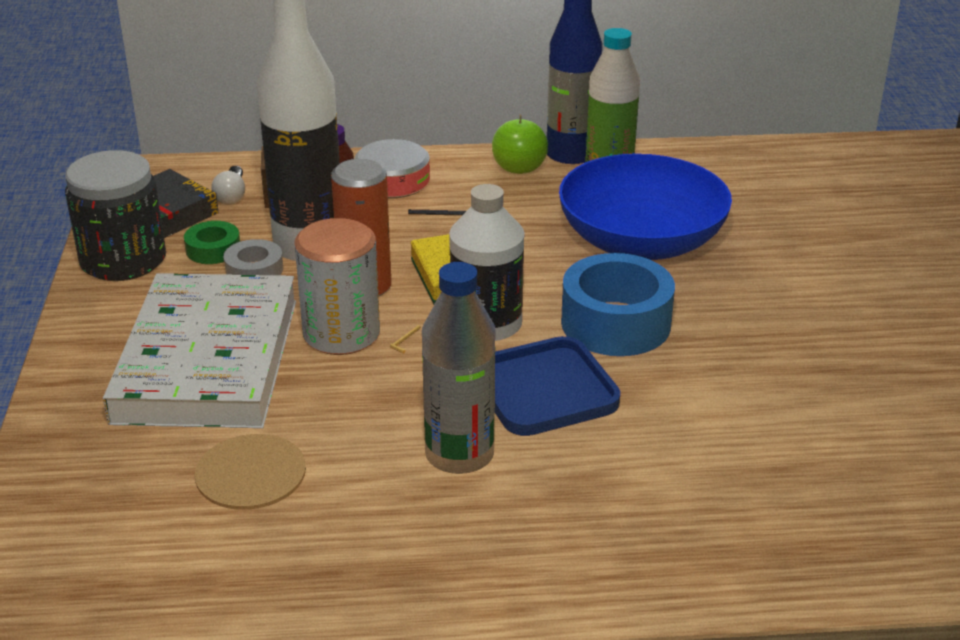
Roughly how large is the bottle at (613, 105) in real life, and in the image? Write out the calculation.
True size ≈ 14.2 cm
Edges: (610, 155), (618, 28)
Size in the image = √((618 - 610)² + (155 - 28)²) = 127 px
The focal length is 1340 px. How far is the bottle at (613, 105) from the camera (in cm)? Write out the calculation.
Depth = focal length · true size / size in the image = 1340 · 14.2 / 127 = 149.8 cm
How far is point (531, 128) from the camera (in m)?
1.527
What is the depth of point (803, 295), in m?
1.348
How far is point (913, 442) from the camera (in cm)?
115.9
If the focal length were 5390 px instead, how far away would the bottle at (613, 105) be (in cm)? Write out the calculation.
Depth = focal length · true size / size in the image = 5390 · 14.2 / 127 = 602.7 cm
